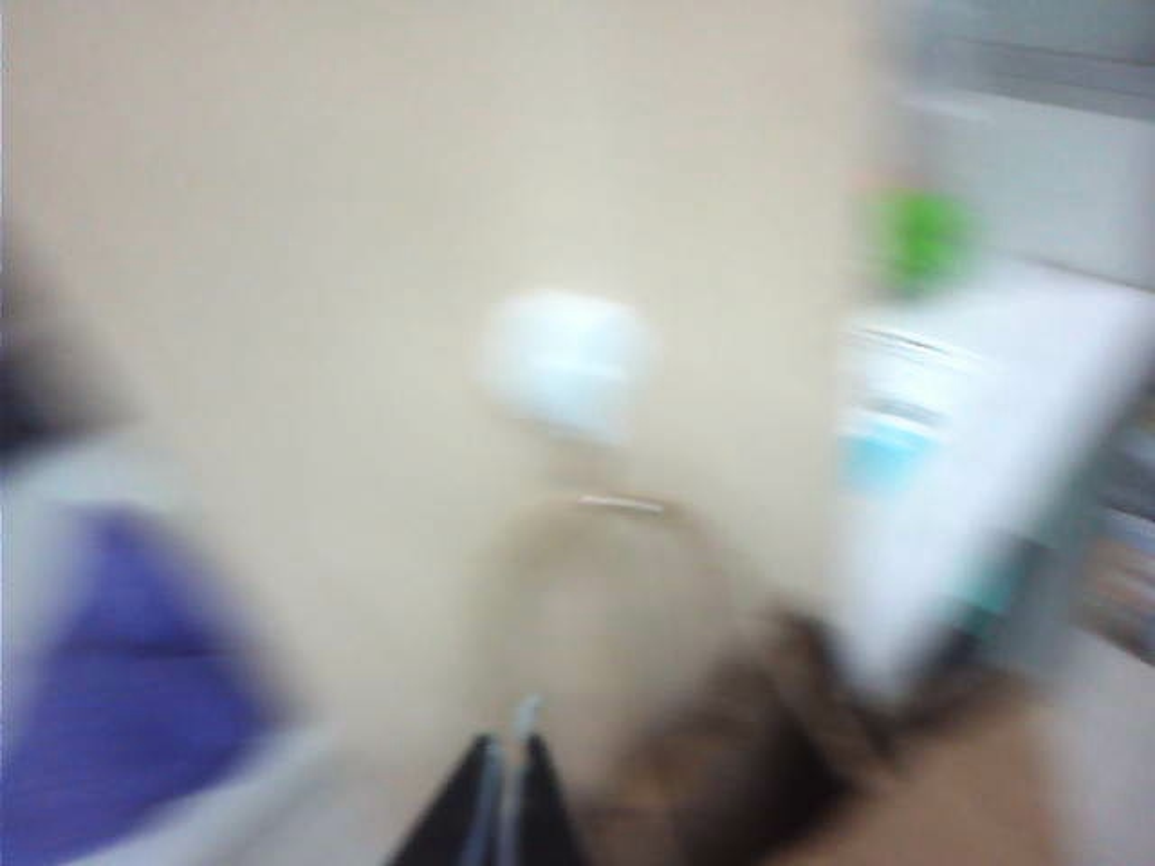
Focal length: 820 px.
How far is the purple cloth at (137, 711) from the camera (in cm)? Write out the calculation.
Physical size ≈ 10.2 cm
Endpoints: (38, 679), (249, 748)
Size in the image = √((249 − 38)² + (748 − 679)²) = 222 px
Depth = focal length × physical size ÷ size in the image = 820 × 10.2 ÷ 222 = 37.7 cm
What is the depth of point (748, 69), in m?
0.181
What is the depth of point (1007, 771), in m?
0.245
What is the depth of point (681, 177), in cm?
18.1
